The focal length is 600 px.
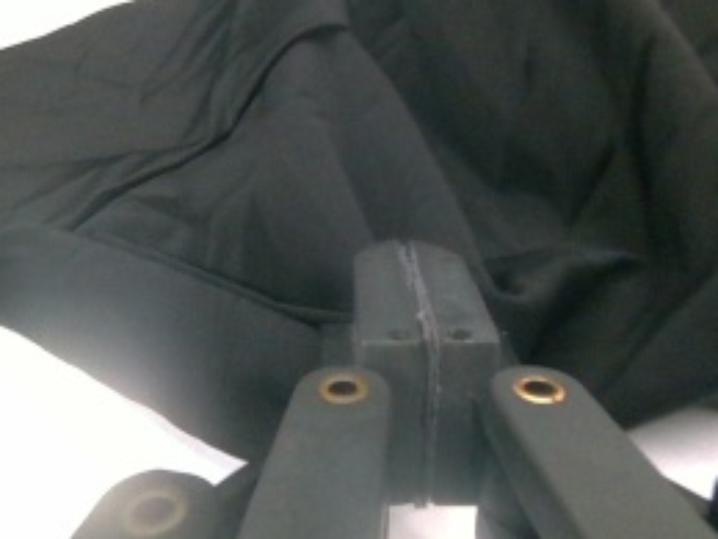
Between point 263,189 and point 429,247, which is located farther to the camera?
point 263,189

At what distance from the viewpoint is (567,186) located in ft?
0.455

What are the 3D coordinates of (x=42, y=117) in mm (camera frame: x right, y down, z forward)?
(-96, -46, 178)

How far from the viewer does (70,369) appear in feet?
0.424

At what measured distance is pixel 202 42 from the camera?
0.598 ft

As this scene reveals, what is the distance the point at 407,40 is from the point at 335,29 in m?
0.020

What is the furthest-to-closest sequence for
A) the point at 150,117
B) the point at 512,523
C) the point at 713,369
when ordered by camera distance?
1. the point at 150,117
2. the point at 713,369
3. the point at 512,523

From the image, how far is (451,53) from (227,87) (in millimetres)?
64

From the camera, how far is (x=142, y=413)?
11.7cm

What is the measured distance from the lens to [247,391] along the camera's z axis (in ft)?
0.368

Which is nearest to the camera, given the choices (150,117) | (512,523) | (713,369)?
(512,523)

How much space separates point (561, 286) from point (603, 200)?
3.3cm

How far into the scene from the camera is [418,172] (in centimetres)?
13.5

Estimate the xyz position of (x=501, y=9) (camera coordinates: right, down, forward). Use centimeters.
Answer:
(3.9, -7.1, 16.2)

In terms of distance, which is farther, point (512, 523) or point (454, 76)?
point (454, 76)

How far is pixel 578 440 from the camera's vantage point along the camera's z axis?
0.062 meters

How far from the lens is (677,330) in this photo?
0.333 feet

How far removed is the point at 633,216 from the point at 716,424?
0.047m

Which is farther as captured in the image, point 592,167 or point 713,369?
point 592,167

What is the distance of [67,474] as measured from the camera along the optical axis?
131 millimetres

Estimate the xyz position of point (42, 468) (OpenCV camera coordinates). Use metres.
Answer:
(-0.070, 0.044, 0.132)

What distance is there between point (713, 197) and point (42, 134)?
174 mm
